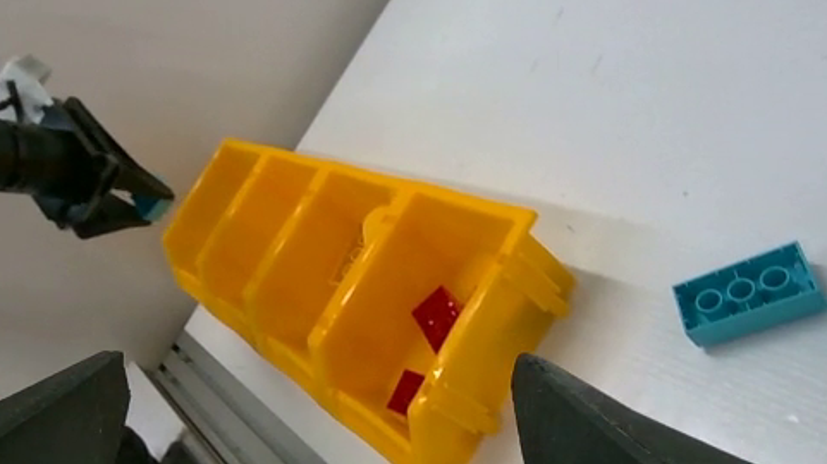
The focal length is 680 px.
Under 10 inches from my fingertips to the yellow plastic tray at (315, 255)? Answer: no
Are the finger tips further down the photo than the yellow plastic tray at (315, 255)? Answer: Yes.
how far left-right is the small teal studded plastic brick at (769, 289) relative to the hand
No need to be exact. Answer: Should be 9 inches to the right.
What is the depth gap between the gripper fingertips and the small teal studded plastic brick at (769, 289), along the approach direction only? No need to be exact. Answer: The small teal studded plastic brick at (769, 289) is 5 inches ahead.
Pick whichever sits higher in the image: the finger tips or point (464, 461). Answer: The finger tips are higher in the image.
